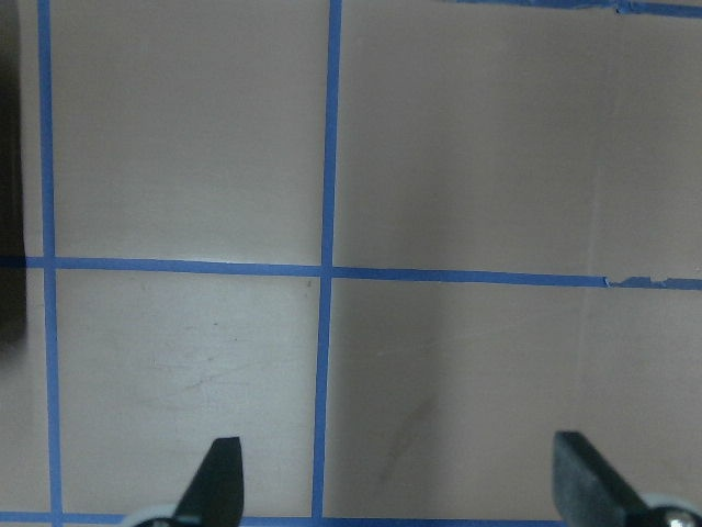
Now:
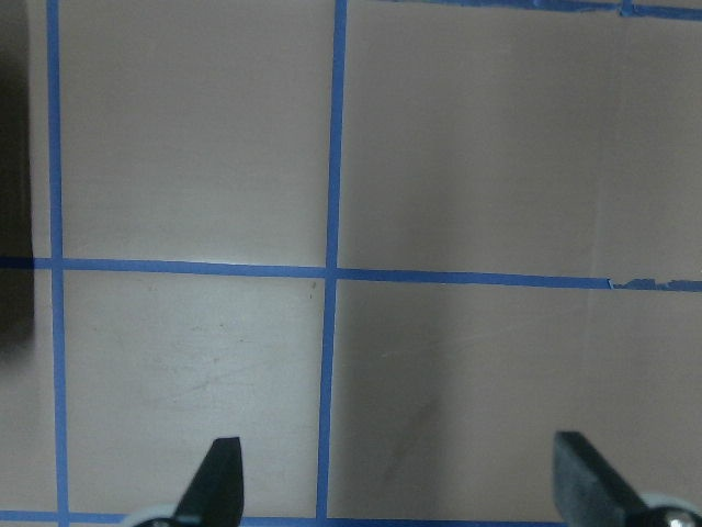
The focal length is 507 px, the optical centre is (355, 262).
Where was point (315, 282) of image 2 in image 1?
[310, 281]
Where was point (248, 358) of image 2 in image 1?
[243, 357]
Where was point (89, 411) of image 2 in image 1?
[82, 411]
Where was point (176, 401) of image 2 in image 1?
[170, 400]
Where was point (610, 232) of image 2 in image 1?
[606, 230]
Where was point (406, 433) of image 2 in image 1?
[402, 432]
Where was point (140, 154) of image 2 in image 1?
[133, 151]
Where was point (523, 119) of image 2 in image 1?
[519, 116]
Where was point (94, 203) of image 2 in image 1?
[87, 201]
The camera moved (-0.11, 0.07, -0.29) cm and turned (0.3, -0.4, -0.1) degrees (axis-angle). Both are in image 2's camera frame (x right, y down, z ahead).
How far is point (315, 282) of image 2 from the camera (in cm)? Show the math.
Match in image 1: (310, 281)
Lens distortion: small
Corrected for the turn = (310, 281) rotated by (-0.3, 0.4, 0.1) degrees = (314, 284)
Disparity in y = 284 - 282 = 2 px, too small to triangulate
Estimated depth ≈ 45.4 cm
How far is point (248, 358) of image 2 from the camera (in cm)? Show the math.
Match in image 1: (243, 357)
Lens distortion: small
Corrected for the turn = (243, 357) rotated by (-0.3, 0.4, 0.1) degrees = (246, 359)
Disparity in x = 246 - 248 = -2 px, too small to triangulate
Estimated depth ≈ 46.0 cm
